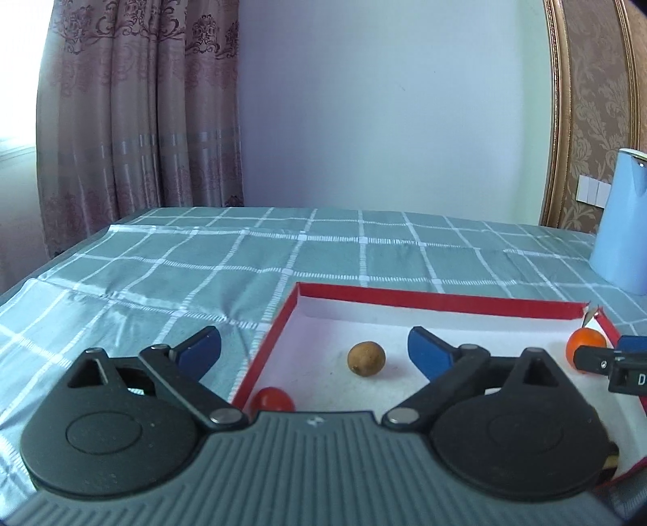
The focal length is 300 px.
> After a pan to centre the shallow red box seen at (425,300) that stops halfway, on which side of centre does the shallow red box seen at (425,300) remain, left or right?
Right.
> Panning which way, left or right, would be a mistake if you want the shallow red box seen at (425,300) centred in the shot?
Left.
